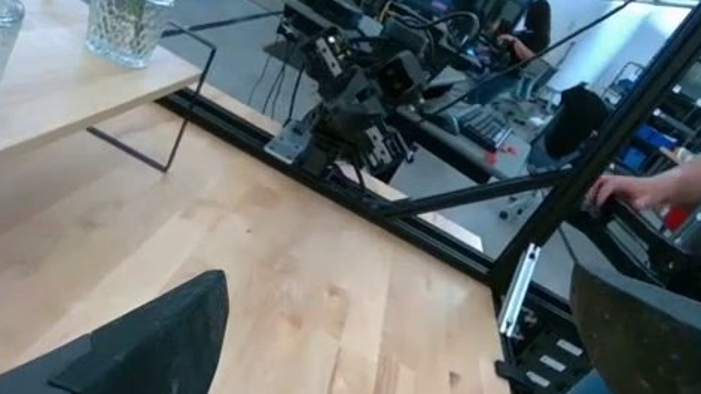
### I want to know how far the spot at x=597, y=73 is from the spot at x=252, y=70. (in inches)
roughly 109.2in

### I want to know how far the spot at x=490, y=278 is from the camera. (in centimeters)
roughly 80.2cm

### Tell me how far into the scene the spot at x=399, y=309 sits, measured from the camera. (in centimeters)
roughly 62.5cm

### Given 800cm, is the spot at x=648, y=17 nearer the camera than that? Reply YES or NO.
YES

